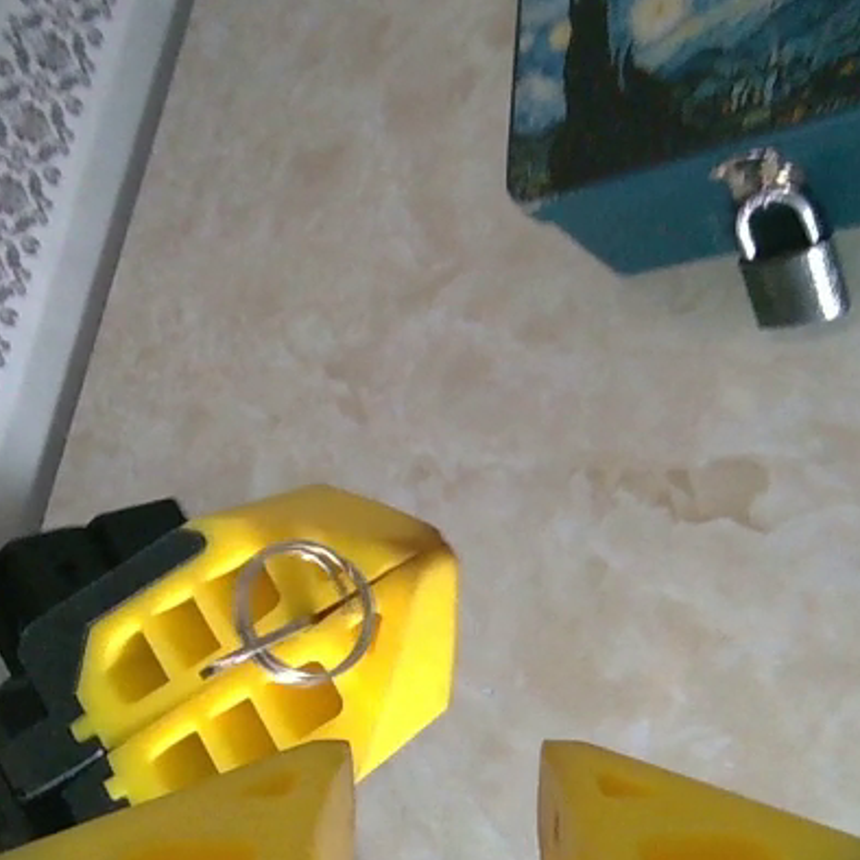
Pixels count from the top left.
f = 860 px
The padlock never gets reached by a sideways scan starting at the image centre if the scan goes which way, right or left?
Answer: Left.
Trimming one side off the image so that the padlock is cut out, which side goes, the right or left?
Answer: Right.
